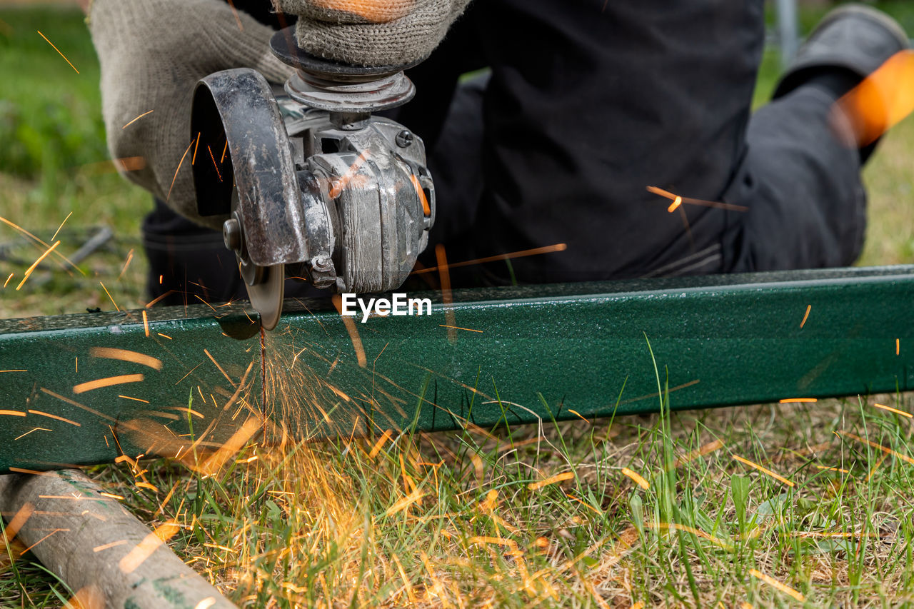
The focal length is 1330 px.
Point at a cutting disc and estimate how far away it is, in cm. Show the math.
Position in the image: (268, 295)
Edges: (265, 329), (273, 265)
Apparent span = √((273 − 265)² + (329 − 265)²) = 64 px
Physical span ≈ 3.4 cm
Depth = focal length × physical span ÷ apparent span = 1330 × 3.4 ÷ 64 = 70.7 cm
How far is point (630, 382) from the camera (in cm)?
78.6
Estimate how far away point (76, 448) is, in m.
0.72
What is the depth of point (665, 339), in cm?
78.4
